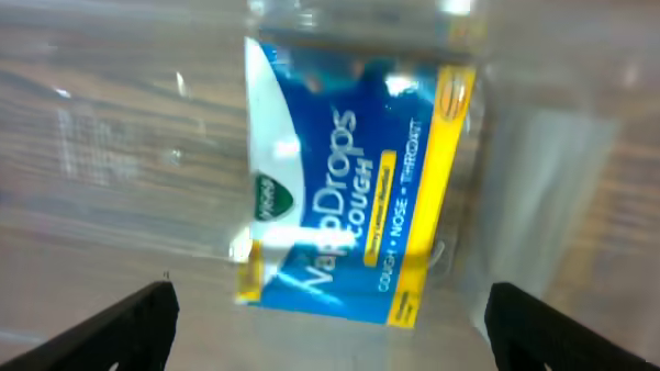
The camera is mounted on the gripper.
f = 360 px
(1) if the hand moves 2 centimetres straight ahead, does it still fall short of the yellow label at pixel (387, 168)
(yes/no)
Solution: Yes
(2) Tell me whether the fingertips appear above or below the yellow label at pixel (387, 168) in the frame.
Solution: Below
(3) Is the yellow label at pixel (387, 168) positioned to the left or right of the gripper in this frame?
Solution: Right
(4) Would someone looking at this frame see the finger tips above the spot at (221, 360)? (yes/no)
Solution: Yes
